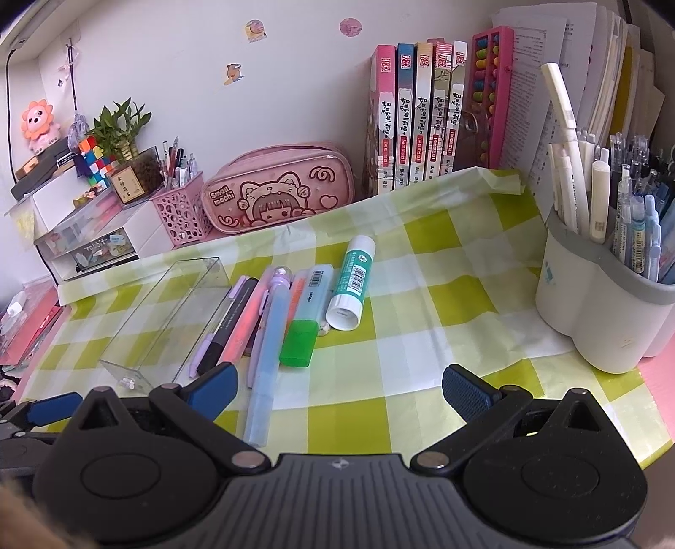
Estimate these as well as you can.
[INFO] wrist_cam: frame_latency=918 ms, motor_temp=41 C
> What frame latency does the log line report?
918 ms
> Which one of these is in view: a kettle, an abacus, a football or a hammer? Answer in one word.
Abacus
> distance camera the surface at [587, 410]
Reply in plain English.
From where the picture was taken, the surface at [587, 410] is about 2.5 in away.
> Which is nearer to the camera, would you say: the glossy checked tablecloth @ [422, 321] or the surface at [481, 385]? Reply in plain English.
Of the glossy checked tablecloth @ [422, 321] and the surface at [481, 385], the lower depth value goes to the surface at [481, 385].
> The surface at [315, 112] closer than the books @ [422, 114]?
No.
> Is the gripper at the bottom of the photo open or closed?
The gripper is open.
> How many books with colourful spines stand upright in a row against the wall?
Five books
